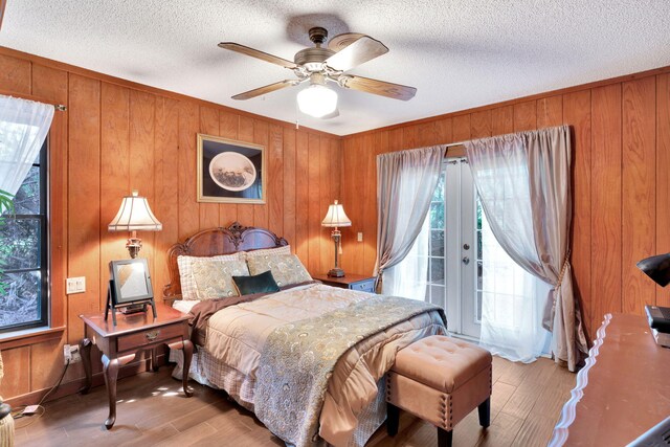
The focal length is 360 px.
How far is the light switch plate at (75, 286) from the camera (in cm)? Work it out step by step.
Opposite edges: (65, 285), (85, 285)
Actual size ≈ 15.8 cm
Size in the image = 85 - 65 = 20 px
Depth = focal length × actual size / size in the image = 360 × 15.8 / 20 = 284.4 cm
